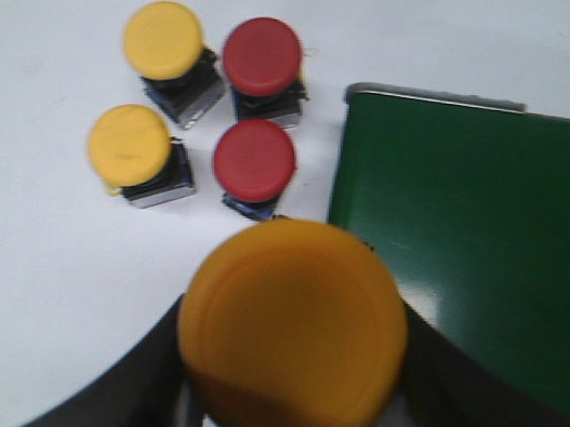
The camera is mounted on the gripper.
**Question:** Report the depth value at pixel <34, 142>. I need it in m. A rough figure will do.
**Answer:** 0.32

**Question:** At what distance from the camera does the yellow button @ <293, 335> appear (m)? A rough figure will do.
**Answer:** 0.09

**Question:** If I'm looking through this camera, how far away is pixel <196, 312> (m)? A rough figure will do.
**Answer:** 0.09

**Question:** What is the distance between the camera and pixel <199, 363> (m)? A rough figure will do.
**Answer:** 0.09

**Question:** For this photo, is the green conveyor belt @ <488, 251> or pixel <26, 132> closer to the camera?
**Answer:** green conveyor belt @ <488, 251>

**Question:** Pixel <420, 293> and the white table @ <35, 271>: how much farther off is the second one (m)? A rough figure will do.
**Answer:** 0.07

